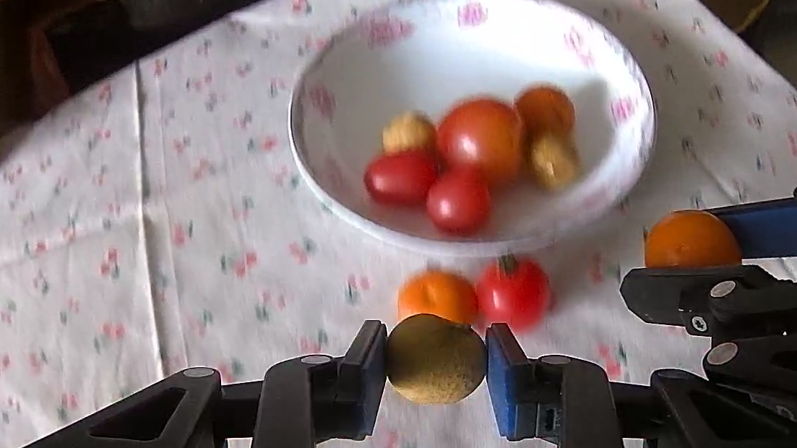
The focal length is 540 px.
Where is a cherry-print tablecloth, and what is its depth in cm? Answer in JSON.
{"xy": [104, 186], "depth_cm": 28.0}
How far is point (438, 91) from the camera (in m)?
0.300
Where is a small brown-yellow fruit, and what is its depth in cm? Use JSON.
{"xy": [436, 360], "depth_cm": 14.2}
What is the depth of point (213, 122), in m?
0.305
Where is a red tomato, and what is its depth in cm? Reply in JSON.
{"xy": [513, 291], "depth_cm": 20.1}
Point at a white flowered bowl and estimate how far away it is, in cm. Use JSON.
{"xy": [609, 70], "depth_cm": 27.8}
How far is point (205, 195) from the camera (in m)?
0.273
